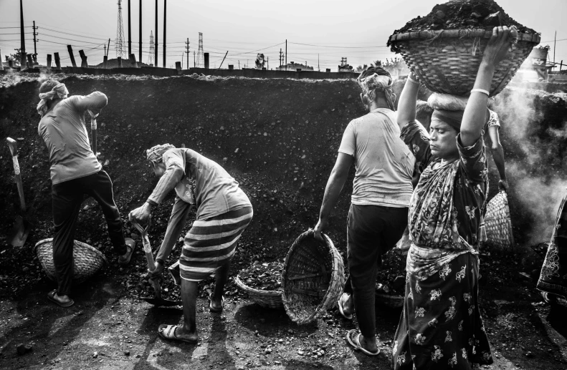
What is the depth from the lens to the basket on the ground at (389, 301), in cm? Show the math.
Edges: (375, 298), (403, 302)
Physical size parallel to the image plane ≈ 25.1 cm
Size in pixels = √((403 − 375)² + (302 − 298)²) = 28 px
Focal length ≈ 460 px
Depth = focal length × physical size / size in pixels = 460 × 25.1 / 28 = 412.4 cm
